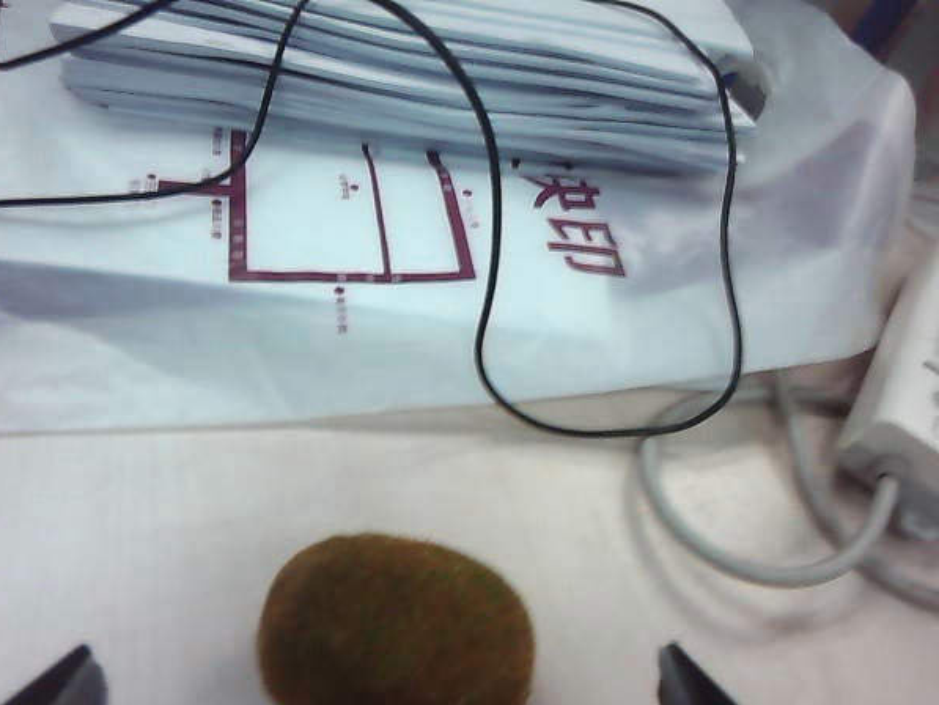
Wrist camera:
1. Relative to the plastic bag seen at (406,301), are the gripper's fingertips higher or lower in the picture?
lower
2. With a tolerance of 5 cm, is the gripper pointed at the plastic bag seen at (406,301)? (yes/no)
yes
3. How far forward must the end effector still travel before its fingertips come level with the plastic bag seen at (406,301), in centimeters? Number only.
18.5
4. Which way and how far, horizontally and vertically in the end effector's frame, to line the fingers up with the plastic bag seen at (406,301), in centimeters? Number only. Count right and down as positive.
-1.0, 3.7
